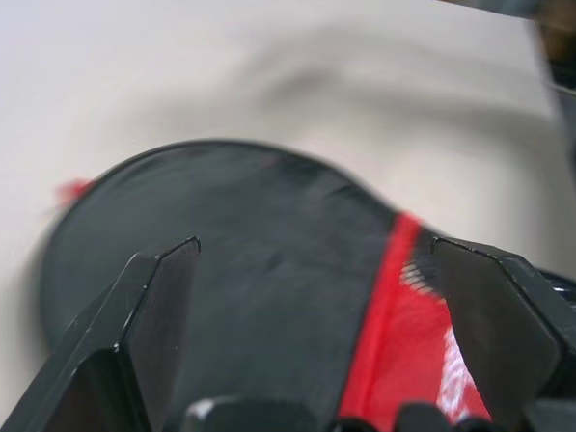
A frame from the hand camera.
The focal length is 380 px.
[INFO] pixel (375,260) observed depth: 20.9cm
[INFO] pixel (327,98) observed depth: 35.4cm
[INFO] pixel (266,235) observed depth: 20.9cm
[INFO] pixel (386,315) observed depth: 16.7cm
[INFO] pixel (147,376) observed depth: 6.5cm
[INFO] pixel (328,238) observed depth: 21.2cm
